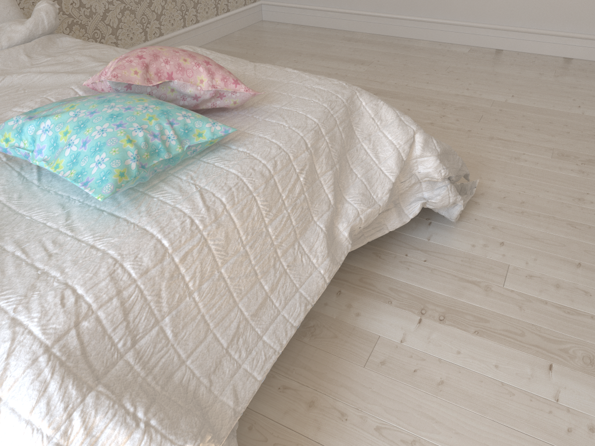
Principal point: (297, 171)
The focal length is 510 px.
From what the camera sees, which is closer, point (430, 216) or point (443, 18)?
point (430, 216)

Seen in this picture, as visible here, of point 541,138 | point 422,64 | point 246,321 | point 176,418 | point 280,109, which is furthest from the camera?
point 422,64

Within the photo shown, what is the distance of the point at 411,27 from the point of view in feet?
12.1

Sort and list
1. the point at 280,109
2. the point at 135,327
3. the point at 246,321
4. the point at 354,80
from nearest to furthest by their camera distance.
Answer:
the point at 135,327 → the point at 246,321 → the point at 280,109 → the point at 354,80

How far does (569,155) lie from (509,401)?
52.9 inches

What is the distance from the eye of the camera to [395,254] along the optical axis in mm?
1616

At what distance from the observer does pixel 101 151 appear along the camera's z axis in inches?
37.2

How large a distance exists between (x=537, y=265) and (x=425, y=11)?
2492mm

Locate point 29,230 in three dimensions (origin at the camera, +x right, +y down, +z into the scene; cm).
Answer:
(-47, 10, 90)

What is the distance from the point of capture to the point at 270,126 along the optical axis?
126cm

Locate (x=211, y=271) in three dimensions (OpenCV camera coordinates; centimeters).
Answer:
(-16, 19, 95)

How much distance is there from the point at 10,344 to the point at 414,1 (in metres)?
3.47

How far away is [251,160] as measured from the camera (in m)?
1.13

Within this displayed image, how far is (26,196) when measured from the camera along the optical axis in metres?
1.00

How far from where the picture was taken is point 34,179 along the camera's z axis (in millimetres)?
1061

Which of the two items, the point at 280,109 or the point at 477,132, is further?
the point at 477,132

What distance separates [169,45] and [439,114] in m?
1.82

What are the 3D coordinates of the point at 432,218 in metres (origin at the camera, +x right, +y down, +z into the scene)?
(0.47, 0.16, 1.78)

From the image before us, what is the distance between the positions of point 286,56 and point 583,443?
2.76 metres

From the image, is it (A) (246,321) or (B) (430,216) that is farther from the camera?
(B) (430,216)

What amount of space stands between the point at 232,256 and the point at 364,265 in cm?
67

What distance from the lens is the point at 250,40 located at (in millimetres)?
3740

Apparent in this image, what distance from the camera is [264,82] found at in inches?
60.0
